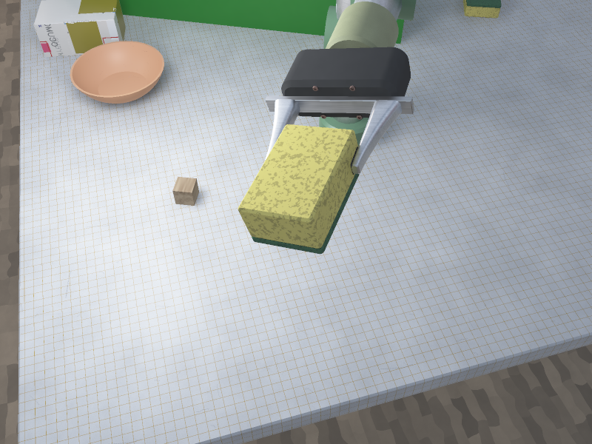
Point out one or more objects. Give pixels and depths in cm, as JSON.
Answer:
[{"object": "sponge", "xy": [301, 188], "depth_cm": 45.1}, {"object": "block", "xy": [186, 191], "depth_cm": 77.0}]

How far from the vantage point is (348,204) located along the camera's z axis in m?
0.79

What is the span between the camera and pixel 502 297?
27.39 inches

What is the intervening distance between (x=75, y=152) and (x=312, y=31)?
439mm

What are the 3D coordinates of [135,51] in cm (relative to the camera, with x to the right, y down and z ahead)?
(-25.3, -26.8, 96.0)

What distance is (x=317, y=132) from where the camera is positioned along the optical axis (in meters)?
0.49

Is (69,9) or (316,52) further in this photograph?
(69,9)

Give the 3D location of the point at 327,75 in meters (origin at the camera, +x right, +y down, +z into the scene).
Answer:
(0.027, -0.127, 0.530)

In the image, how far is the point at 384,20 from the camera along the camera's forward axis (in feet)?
1.85

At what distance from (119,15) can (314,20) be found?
32.0 centimetres

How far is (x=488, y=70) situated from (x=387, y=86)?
20.78 inches

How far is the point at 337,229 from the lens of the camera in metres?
0.76

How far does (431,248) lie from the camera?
29.18 inches

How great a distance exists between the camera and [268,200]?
0.45 meters

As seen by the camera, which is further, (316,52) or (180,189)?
(180,189)

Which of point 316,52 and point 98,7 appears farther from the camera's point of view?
point 98,7

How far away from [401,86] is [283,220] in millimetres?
171

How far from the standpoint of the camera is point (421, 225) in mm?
764
